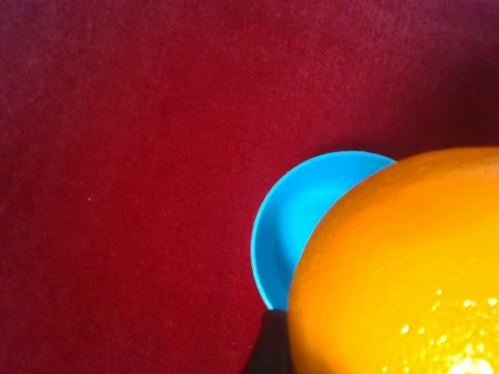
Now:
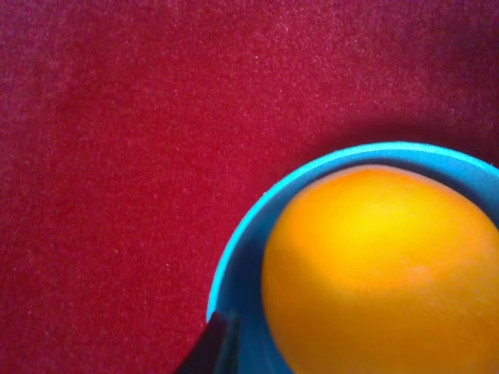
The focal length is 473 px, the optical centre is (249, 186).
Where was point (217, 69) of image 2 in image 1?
[254, 83]
